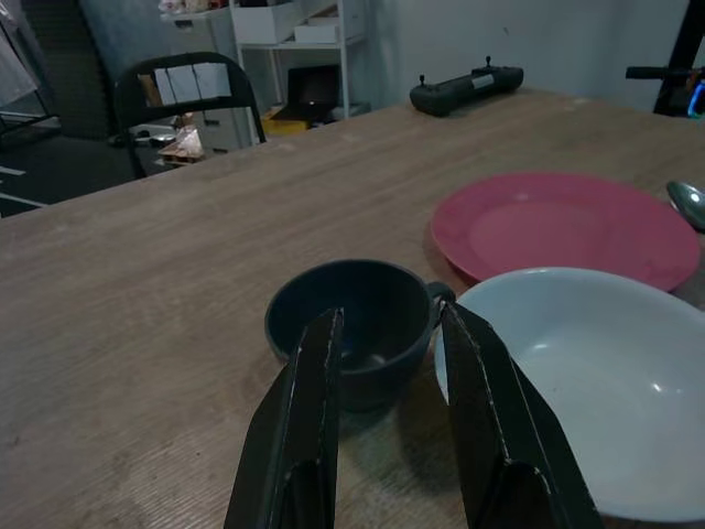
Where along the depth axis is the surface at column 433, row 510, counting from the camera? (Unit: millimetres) Around 221 mm.
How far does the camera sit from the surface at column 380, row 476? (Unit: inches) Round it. Depth: 9 in.
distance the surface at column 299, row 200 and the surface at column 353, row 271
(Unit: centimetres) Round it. Roughly 25 cm.
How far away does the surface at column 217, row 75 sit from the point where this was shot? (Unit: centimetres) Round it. Estimated at 127 cm.
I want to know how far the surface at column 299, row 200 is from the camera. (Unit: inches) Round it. Looks like 20 in.
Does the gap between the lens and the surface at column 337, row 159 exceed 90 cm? No.
